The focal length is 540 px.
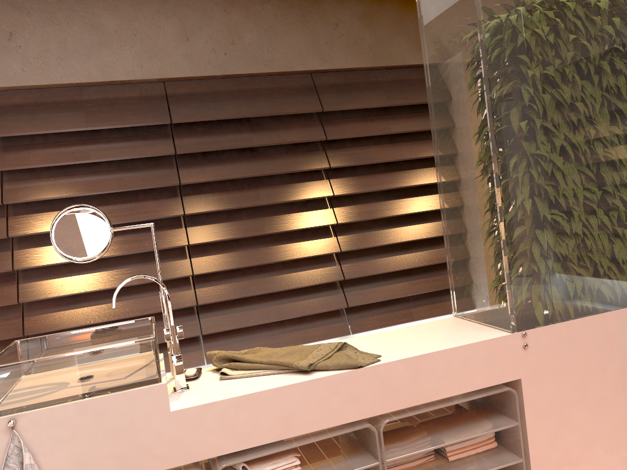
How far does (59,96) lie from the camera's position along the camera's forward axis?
3.24m

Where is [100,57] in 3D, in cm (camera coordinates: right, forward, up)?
(-128, 326, 107)

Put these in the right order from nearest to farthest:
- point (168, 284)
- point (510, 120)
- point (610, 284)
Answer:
point (510, 120), point (610, 284), point (168, 284)

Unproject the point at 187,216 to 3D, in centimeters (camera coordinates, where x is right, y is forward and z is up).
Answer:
(-80, 344, 12)

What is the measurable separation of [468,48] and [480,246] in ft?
2.13

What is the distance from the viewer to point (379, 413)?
161 cm

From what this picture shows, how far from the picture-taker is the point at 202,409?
1.46m

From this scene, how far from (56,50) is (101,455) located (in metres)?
2.63

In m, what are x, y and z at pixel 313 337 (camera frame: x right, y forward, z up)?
(0.00, 3.61, -0.68)

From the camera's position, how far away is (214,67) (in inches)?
136

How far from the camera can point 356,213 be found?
12.1ft

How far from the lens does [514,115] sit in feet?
5.68

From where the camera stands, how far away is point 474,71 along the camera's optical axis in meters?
1.73

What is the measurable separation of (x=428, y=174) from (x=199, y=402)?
2.79 m

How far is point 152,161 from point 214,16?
101cm

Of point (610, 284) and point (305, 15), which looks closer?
point (610, 284)

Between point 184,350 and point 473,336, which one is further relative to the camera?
point 184,350

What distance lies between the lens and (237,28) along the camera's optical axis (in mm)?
3499

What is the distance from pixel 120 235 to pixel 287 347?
1922mm

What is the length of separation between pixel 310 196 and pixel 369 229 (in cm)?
50

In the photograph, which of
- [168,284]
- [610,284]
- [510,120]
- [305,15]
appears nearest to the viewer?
[510,120]

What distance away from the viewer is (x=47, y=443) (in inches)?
53.2
